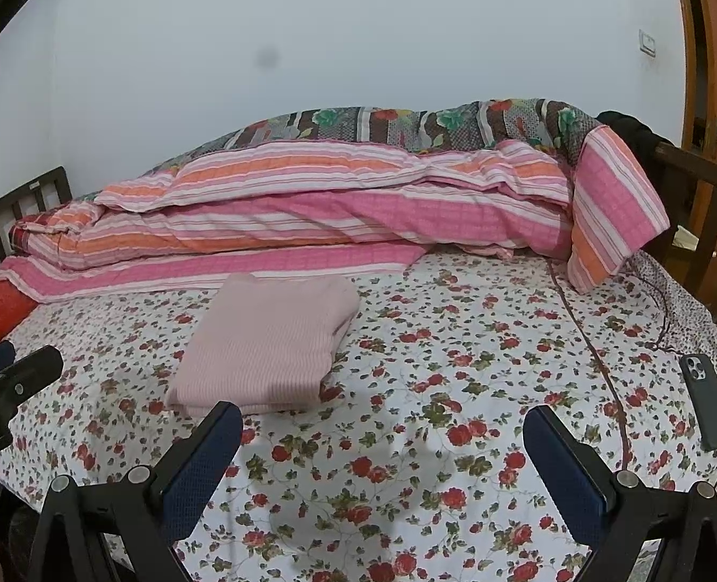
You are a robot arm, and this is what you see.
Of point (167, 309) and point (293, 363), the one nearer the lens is point (293, 363).
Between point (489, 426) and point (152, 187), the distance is 80.2 cm.
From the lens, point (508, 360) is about 35.3 cm away.
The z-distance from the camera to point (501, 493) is 22.5 cm.
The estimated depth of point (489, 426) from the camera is 27.4 cm.
